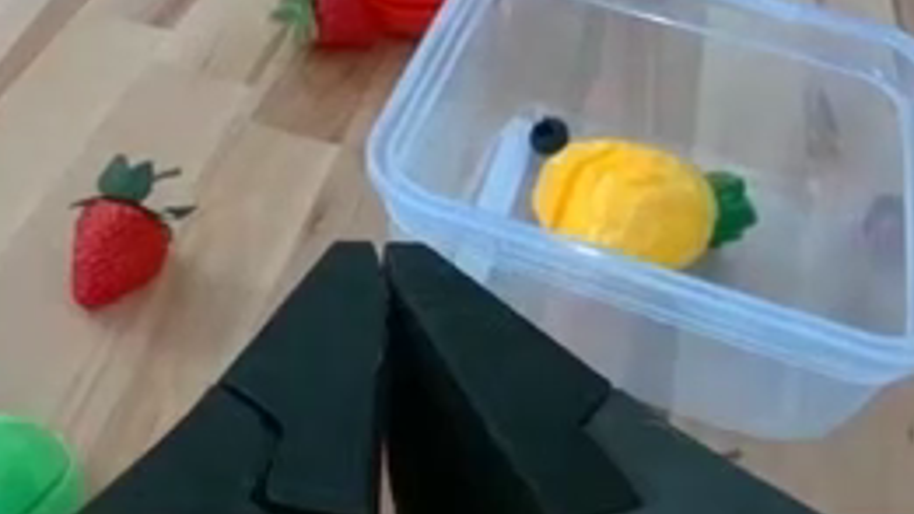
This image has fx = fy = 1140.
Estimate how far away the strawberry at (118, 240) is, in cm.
39.2
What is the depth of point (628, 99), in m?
0.46
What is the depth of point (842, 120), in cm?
42.8
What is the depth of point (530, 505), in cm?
6.2
